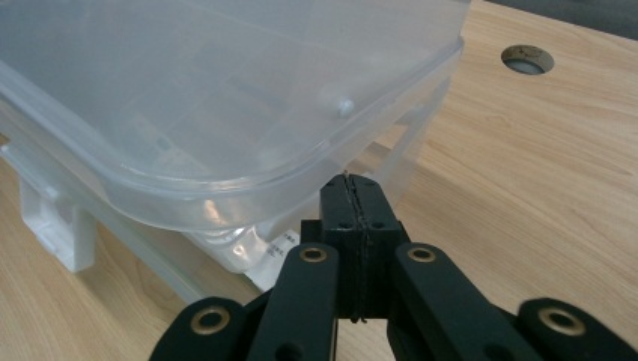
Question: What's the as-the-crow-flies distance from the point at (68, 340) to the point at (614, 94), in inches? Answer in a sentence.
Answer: Between the point at (68, 340) and the point at (614, 94), the distance is 19 inches.

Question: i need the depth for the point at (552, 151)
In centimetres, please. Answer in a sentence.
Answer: The point at (552, 151) has a depth from the camera of 27 centimetres.

